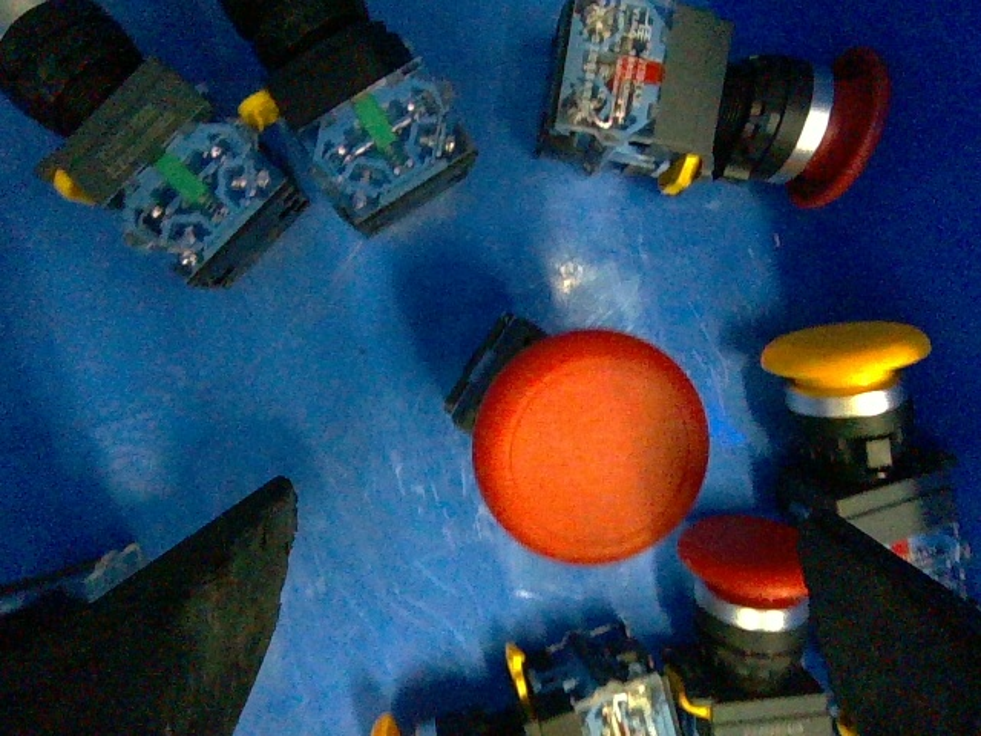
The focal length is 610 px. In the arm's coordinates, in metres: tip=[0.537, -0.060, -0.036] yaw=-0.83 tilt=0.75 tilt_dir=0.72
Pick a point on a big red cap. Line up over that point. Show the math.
Big red cap: pixel (590, 445)
Spot straight below the gripper: (543, 506)
Error right in the picture ≈ 0.006 m
Error up in the picture ≈ 0.008 m
Picture right, in the arm's axes = (cos(yaw), sin(yaw)) = (cos(-0.83), sin(-0.83)) = (0.675, -0.738)
Picture up, in the arm's axes = (-sin(yaw), cos(yaw)) = (0.738, 0.675)
Move = error right × picture right + error up × picture up = 0.006 × (0.675, -0.738) + 0.008 × (0.738, 0.675) = (0.010, 0.001) m
Target = tip + move = (0.537, -0.060) + (0.010, 0.001) = (0.547, -0.059) m
Distance to move = √(0.010² + 0.001²) = 0.010 m
Lined up before the move (within 0.02 m)? 0.010 < 0.02, so yes
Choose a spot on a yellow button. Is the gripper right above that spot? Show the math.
Yellow button: pixel (848, 358)
Spot straight below the gripper: (543, 506)
Error right in the picture ≈ 0.078 m
Error up in the picture ≈ 0.036 m
Picture right, in the arm's axes = (cos(yaw), sin(yaw)) = (cos(-0.83), sin(-0.83)) = (0.675, -0.738)
Picture up, in the arm's axes = (-sin(yaw), cos(yaw)) = (0.738, 0.675)
Move = error right × picture right + error up × picture up = 0.078 × (0.675, -0.738) + 0.036 × (0.738, 0.675) = (0.079, -0.033) m
Target = tip + move = (0.537, -0.060) + (0.079, -0.033) = (0.616, -0.093) m
Distance to move = √(0.079² + (-0.033)²) = 0.086 m
Lined up (within 0.02 m)? 0.086 ≥ 0.02, so no
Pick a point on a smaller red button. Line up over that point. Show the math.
Smaller red button: pixel (742, 558)
Spot straight below the gripper: (543, 506)
Error right in the picture ≈ 0.057 m
Error up in the picture ≈ -0.012 m
Picture right, in the arm's axes = (cos(yaw), sin(yaw)) = (cos(-0.83), sin(-0.83)) = (0.675, -0.738)
Picture up, in the arm's axes = (-sin(yaw), cos(yaw)) = (0.738, 0.675)
Move = error right × picture right + error up × picture up = 0.057 × (0.675, -0.738) + (-0.012) × (0.738, 0.675) = (0.030, -0.050) m
Target = tip + move = (0.537, -0.060) + (0.030, -0.050) = (0.567, -0.110) m
Distance to move = √(0.030² + (-0.050)²) = 0.058 m
Lined up before the move (within 0.02 m)? 0.058 ≥ 0.02, so no
